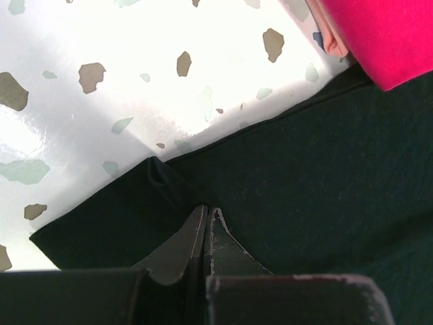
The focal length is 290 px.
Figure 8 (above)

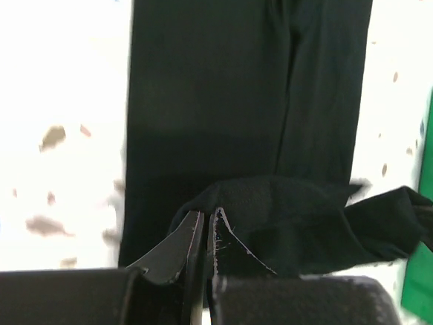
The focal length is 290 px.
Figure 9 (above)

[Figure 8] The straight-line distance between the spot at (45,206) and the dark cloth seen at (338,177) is 20 centimeters.
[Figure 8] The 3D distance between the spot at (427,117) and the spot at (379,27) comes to 13 centimeters.
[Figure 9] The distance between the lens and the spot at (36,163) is 18 centimeters.
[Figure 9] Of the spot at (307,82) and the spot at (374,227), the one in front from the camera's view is the spot at (374,227).
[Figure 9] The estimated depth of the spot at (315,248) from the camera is 23 centimeters.
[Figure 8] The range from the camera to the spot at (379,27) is 15 centimeters.
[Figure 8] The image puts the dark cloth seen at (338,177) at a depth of 22 centimeters.
